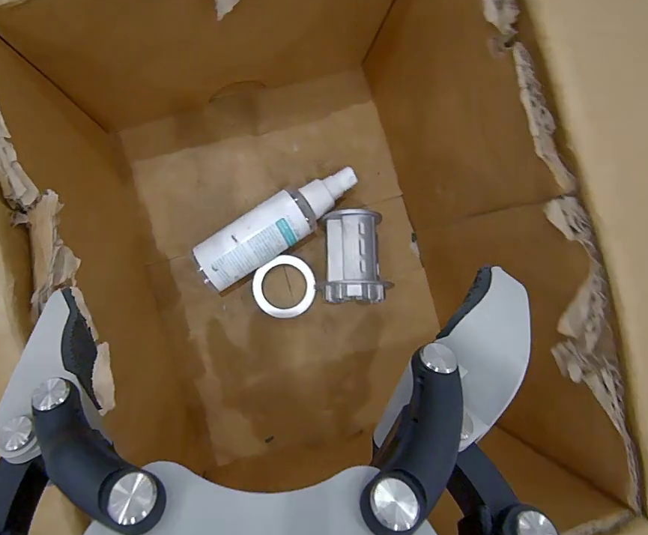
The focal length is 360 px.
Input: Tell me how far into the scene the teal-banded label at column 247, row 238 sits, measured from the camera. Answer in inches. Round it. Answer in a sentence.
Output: Along the camera's viewing axis, the teal-banded label at column 247, row 238 is 10 inches out.
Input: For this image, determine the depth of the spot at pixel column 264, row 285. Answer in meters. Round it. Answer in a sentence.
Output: In this image, the depth of the spot at pixel column 264, row 285 is roughly 0.29 meters.
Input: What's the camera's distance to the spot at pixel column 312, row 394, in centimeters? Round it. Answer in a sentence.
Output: The spot at pixel column 312, row 394 appears at a camera distance of 30 centimeters.
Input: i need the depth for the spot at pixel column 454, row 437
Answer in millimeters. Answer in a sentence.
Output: The distance between the lens and the spot at pixel column 454, row 437 is 74 millimeters.
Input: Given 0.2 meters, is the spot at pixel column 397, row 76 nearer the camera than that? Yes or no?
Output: no
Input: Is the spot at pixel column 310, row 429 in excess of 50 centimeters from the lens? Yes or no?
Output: no
